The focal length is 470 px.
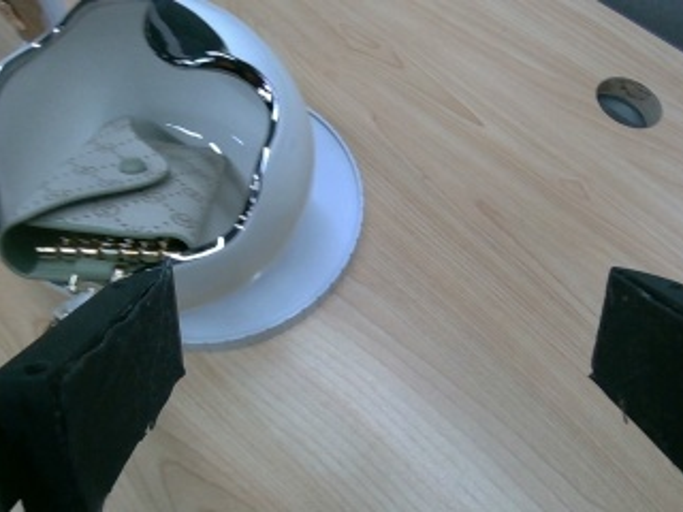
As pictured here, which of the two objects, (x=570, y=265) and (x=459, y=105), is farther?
(x=459, y=105)

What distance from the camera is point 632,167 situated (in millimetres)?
312

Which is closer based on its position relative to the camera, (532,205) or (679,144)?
(532,205)

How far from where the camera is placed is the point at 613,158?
314mm

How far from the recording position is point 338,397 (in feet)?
0.755

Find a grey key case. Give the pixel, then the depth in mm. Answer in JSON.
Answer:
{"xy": [103, 176], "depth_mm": 182}

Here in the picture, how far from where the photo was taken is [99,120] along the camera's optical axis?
0.237 meters

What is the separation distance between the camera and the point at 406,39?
1.145ft

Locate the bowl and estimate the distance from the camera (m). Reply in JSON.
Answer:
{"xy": [293, 161], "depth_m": 0.174}

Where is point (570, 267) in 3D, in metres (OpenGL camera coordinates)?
(0.136, -0.007, -0.273)

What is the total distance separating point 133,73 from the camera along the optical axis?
0.225 m

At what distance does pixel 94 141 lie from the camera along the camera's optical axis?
0.211 meters

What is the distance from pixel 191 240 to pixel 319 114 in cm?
17.1

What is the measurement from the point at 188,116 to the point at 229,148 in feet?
0.090

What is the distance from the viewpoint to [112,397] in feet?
0.221

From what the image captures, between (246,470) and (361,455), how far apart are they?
54 mm

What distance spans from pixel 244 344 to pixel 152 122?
124mm

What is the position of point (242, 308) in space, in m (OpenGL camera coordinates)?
(-0.050, -0.026, -0.233)

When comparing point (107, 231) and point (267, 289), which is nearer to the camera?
point (107, 231)
